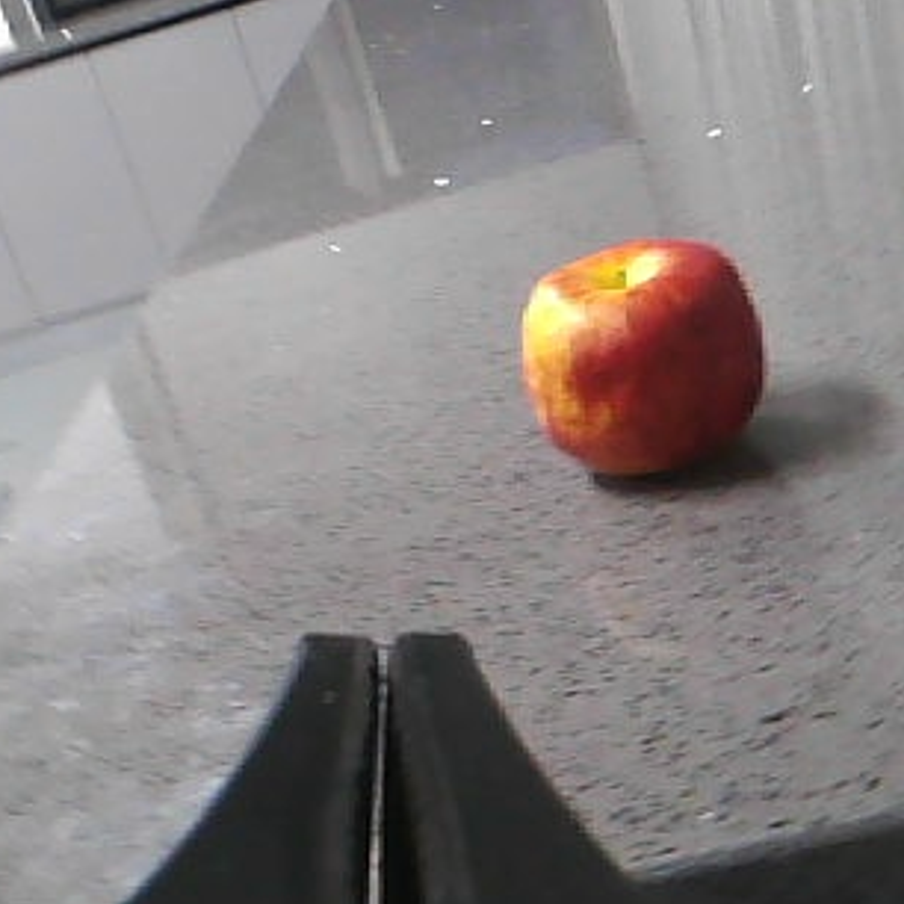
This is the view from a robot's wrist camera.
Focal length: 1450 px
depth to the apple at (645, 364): 40.5 centimetres.
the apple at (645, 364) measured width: 6.8 centimetres.
